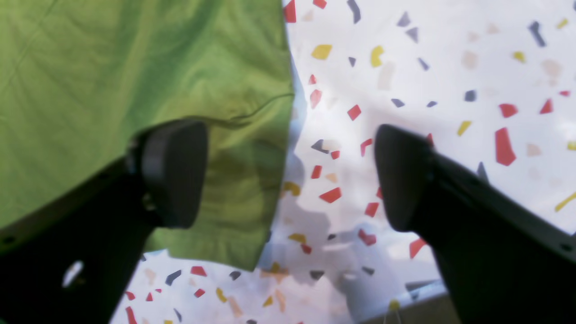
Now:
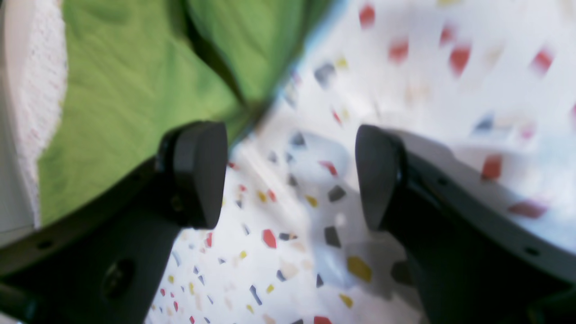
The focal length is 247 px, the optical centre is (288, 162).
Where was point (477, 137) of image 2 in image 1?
[316, 149]
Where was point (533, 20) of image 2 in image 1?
[354, 88]
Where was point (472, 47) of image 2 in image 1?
[324, 93]
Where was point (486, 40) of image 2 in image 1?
[331, 91]
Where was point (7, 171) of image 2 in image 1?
out of view
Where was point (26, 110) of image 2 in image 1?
out of view
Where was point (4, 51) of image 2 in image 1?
out of view
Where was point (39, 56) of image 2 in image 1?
out of view
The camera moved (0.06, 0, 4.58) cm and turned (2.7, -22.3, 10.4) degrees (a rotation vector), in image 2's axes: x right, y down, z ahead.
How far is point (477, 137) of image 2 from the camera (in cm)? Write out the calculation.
Same point in image 1: (316, 149)
Lens distortion: small
With the camera's turn undone = (316, 149) rotated by (-2.7, 22.3, -10.4) degrees = (421, 145)
Disparity in x = 421 - 477 = -56 px
Pixels from centre = 421 - 288 = 133 px
Depth = (focal length × move right - pixels from centre × move ahead) / disparity = (247 × 0.06 - 133 × 4.58) / (-56) = (14.82 - 609.14) / (-56) = -594.32 / (-56) = 10.6 cm
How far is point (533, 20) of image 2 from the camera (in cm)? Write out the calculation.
Same point in image 1: (354, 88)
Lens distortion: too large to triangulate
Depth by eye ≈ 9.1 cm
